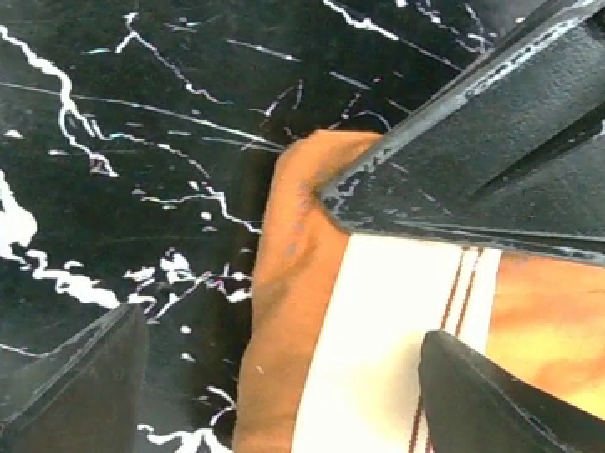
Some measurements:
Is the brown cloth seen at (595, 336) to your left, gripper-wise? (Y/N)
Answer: N.
